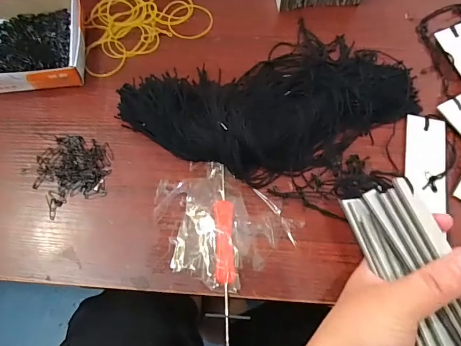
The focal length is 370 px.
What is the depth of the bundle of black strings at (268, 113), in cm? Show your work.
Edge pixels: (164, 149), (401, 61)
Real span ~ 23.0 cm
Span in the image = sqrt((401 - 164)**2 + (149 - 61)**2) = 253 px
Distance from the camera = focal length * real span / span in the image = 370 * 23.0 / 253 = 33.6 cm
